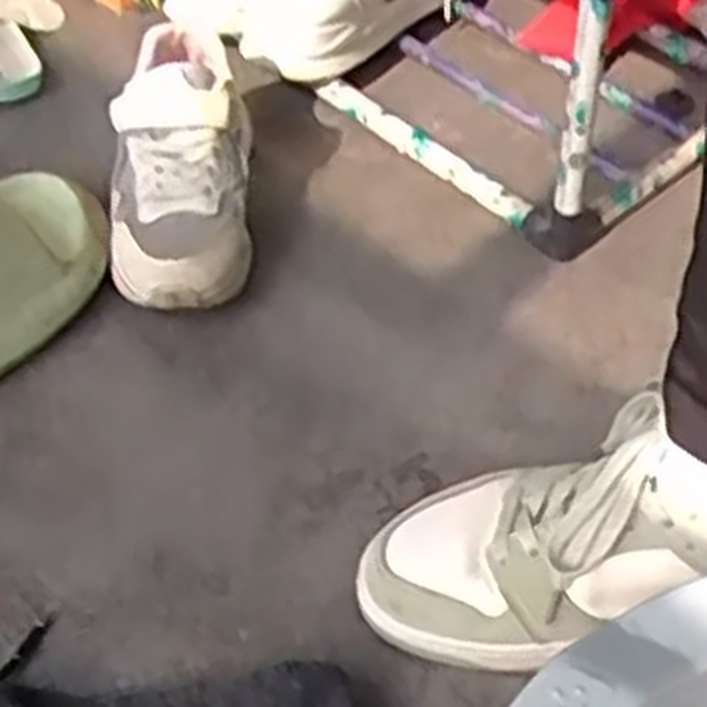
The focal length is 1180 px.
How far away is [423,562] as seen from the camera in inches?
20.38

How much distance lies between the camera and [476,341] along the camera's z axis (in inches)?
26.11

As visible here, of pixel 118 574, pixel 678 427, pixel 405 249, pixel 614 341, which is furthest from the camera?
pixel 405 249

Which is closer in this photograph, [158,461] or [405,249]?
[158,461]

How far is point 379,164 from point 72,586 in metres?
0.343

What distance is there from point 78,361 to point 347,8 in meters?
0.292

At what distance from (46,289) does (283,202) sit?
6.46 inches

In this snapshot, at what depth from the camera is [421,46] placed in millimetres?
837

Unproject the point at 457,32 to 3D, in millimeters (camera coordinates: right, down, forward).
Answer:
(73, -220, 869)

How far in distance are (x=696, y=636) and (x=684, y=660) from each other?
0.011 metres

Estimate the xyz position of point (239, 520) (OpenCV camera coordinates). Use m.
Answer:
(-0.056, 0.083, 0.577)

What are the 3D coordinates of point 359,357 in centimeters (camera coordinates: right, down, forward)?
(0.3, 0.4, 66.2)

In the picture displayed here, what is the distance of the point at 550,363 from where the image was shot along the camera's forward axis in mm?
646

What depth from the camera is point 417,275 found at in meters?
0.708

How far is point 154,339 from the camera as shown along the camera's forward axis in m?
0.672

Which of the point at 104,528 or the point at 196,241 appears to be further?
the point at 196,241

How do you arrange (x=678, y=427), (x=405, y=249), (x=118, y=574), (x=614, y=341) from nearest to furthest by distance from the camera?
(x=678, y=427) → (x=118, y=574) → (x=614, y=341) → (x=405, y=249)

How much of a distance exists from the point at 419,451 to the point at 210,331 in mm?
147

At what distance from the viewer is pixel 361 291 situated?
70.4 cm

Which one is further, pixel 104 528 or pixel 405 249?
pixel 405 249

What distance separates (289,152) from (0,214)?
0.205 meters

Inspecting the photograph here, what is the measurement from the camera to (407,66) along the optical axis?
0.834m

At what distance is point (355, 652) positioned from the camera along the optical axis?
0.532m
